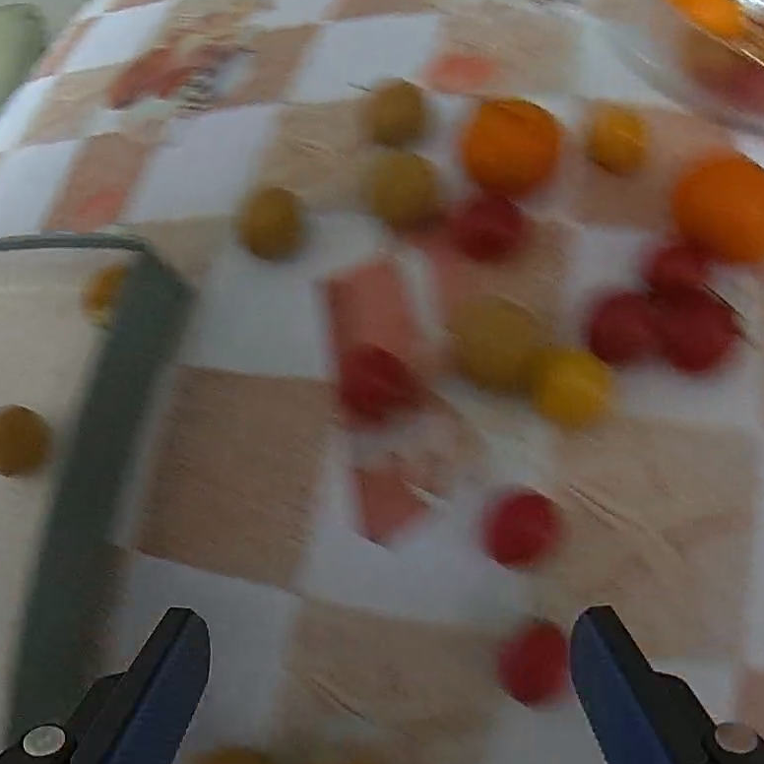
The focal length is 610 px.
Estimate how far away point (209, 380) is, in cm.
20.1
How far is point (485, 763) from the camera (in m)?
0.149
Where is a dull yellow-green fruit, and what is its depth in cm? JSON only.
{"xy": [274, 214], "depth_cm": 19.2}
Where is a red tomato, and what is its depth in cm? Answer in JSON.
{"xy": [520, 520], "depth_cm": 14.8}
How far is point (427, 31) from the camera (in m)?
0.229
